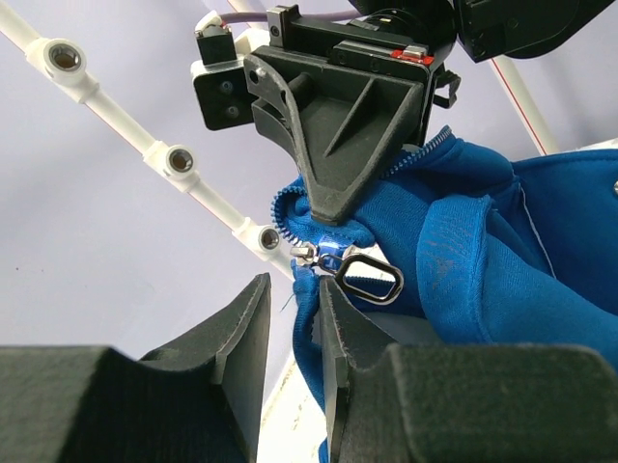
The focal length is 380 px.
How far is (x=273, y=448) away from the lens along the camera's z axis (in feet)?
2.190

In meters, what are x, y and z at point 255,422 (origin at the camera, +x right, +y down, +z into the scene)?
(-0.016, 0.053, 0.108)

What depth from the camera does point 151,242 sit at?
677mm

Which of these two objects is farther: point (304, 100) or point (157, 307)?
point (157, 307)

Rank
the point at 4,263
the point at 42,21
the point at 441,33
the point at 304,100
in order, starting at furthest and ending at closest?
the point at 42,21
the point at 4,263
the point at 441,33
the point at 304,100

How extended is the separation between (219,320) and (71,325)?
24.10 inches

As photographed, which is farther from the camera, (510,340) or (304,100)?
(304,100)

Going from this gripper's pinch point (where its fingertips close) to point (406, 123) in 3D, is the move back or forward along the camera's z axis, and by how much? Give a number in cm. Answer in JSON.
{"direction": "forward", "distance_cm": 1.9}

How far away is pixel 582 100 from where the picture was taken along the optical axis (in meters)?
0.632

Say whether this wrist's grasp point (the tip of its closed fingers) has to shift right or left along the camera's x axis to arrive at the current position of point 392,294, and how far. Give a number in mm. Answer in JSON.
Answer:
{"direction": "right", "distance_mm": 36}

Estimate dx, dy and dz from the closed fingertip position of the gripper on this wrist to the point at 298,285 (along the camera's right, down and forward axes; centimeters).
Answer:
(0.2, 0.0, -0.3)

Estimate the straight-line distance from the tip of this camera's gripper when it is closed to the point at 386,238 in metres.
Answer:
0.040

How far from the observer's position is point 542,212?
0.241 meters

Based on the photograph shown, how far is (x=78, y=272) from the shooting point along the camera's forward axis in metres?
0.603

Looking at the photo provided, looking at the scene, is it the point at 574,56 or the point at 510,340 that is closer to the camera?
the point at 510,340

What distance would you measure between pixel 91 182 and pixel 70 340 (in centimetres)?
25.8

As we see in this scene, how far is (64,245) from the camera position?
597 mm

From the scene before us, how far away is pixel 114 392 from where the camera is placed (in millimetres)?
38

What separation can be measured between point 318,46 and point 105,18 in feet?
2.230

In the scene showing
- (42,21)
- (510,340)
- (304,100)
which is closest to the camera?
(510,340)

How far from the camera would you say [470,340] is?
134mm

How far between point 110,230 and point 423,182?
609 mm

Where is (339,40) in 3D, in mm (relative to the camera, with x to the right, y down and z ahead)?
(14, -101, 194)

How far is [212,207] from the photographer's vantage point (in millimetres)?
500

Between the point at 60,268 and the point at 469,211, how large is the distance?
0.639 metres

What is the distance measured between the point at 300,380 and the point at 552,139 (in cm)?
60.8

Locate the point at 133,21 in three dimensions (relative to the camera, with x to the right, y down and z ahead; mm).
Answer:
(-339, -407, 709)
